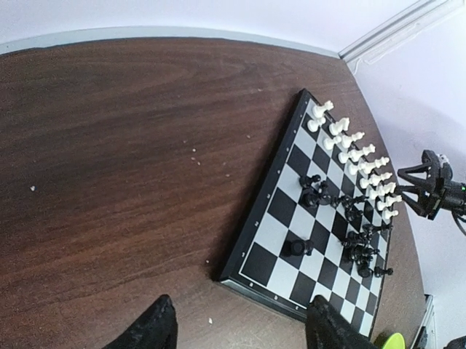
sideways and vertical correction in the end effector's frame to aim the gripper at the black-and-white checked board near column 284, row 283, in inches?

1.6 inches right, 3.6 inches down.

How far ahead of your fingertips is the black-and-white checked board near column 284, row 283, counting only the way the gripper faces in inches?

3.8 inches.

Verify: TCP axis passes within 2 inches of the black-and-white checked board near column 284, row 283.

Nope.

